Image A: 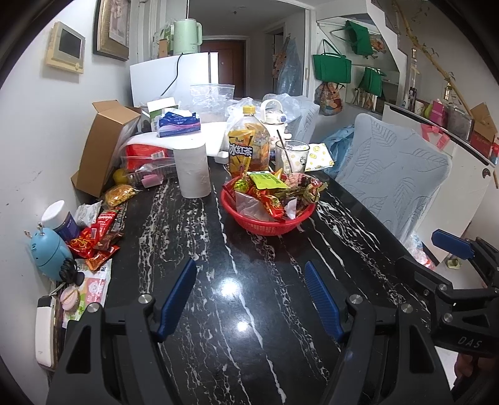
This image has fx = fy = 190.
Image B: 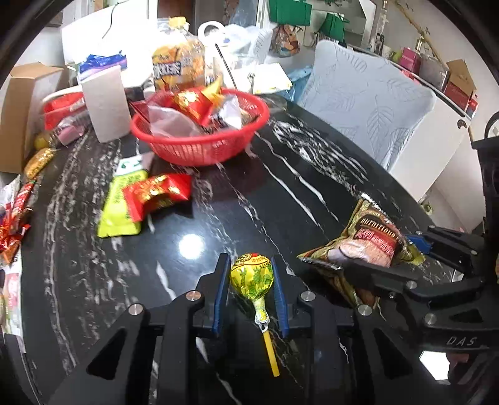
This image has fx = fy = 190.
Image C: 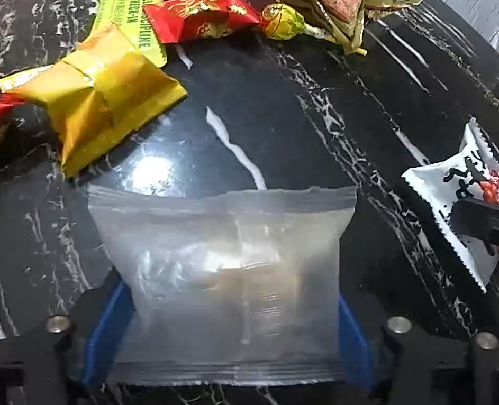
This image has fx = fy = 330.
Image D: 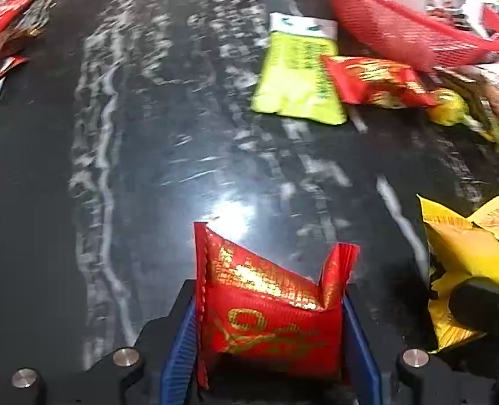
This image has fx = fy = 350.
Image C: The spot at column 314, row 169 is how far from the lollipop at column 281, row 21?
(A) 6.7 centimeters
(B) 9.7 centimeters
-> (B)
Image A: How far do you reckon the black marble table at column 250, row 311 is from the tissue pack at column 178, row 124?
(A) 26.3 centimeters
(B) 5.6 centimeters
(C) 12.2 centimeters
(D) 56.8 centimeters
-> (D)
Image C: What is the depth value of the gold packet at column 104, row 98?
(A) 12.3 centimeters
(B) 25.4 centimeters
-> (A)
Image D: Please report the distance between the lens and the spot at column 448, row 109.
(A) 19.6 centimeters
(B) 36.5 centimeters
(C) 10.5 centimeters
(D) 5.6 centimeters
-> (A)
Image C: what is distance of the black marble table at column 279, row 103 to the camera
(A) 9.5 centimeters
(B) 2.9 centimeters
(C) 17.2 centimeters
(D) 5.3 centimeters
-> (C)
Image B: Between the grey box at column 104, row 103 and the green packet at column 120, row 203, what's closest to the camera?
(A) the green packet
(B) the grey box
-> (A)
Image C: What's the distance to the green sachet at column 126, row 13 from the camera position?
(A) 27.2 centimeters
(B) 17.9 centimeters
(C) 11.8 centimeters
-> (B)
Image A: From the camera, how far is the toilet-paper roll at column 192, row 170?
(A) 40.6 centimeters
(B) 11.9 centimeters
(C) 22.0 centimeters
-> (A)
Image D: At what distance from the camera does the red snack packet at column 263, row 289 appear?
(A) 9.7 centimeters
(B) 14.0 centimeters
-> (A)
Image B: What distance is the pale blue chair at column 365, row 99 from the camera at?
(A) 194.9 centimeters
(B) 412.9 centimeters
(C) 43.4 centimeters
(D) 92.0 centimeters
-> (C)
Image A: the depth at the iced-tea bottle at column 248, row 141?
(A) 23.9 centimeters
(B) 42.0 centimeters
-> (B)
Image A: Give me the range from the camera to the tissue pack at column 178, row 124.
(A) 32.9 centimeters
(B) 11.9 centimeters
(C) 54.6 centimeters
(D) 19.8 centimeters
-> (C)
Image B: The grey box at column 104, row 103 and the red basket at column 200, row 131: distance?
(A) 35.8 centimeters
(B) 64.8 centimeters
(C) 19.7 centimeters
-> (C)
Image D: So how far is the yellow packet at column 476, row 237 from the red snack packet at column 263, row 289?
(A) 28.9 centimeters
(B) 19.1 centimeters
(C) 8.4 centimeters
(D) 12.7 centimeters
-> (C)
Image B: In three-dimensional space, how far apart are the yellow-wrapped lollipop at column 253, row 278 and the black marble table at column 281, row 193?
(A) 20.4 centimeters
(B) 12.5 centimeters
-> (B)
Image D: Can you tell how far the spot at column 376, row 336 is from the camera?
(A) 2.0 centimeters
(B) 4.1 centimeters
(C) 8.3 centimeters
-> (C)
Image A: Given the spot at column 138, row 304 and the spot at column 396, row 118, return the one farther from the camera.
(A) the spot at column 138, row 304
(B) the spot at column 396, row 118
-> (B)
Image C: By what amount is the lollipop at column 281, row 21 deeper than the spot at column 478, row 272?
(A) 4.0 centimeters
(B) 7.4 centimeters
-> (A)
